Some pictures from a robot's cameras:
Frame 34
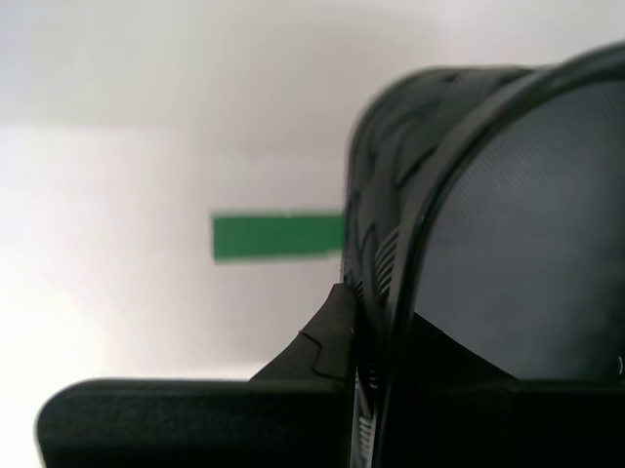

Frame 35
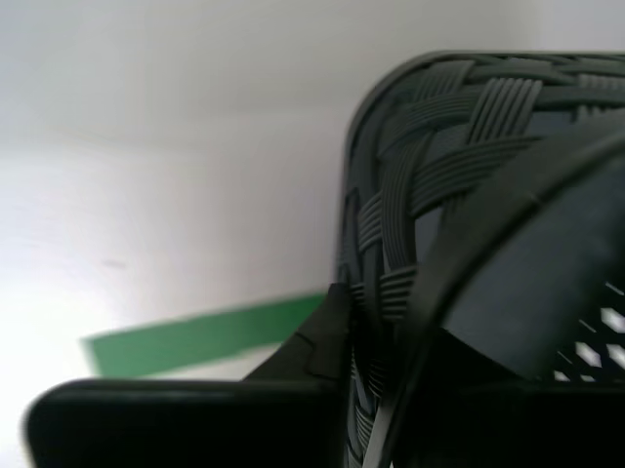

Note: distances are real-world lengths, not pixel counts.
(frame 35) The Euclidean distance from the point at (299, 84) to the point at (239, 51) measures 0.8 in.
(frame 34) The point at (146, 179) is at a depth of 6.5 in.
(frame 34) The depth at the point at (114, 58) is 6.2 in.
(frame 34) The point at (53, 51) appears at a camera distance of 6.0 in.
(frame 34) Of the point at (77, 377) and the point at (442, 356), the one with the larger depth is the point at (77, 377).
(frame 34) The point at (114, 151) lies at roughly 6.4 in from the camera.
